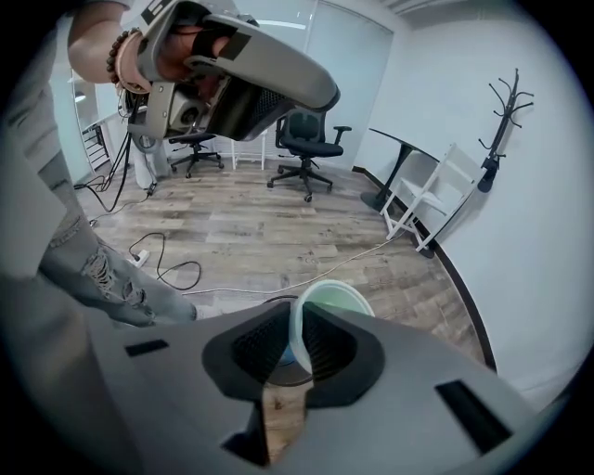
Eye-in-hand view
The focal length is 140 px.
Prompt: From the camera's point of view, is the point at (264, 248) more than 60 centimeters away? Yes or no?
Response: Yes

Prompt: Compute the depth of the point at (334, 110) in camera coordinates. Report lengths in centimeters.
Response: 155.4 centimeters

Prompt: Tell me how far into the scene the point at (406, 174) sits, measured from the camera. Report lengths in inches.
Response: 54.7 inches

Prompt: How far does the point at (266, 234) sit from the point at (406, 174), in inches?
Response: 70.3 inches

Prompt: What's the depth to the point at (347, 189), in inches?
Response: 64.1 inches

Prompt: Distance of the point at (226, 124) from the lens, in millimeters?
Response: 107 millimeters

